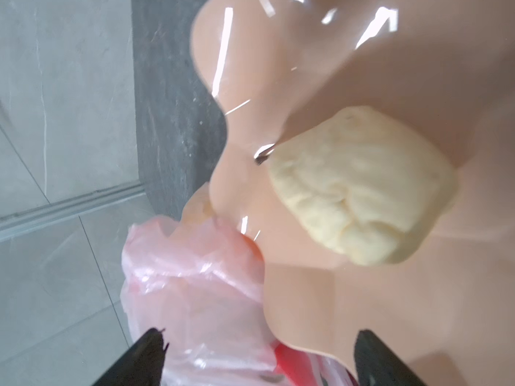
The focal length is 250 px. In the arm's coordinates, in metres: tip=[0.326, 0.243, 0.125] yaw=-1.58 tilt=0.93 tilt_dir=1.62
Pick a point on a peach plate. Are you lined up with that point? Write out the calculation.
Peach plate: pixel (492, 62)
Where the gripper would land, going straight down: (400, 229)
Gap right in the image ≈ 0.013 m
Gap up in the image ≈ 0.087 m
Image right, in the arm's axes = (cos(yaw), sin(yaw)) = (cos(-1.58), sin(-1.58)) = (-0.009, -1.000)
Image up, in the arm's axes = (-sin(yaw), cos(yaw)) = (1.000, -0.009)
Move = gap right · image right + gap up · image up = 0.013 · (-0.009, -1.000) + 0.087 · (1.000, -0.009) = (0.087, -0.014) m
Goal = tip + move = (0.326, 0.243) + (0.087, -0.014) = (0.413, 0.229) m
Distance to move = √(0.087² + (-0.014)²) = 0.088 m
Lined up (within 0.02 m)? 0.088 ≥ 0.02, so no
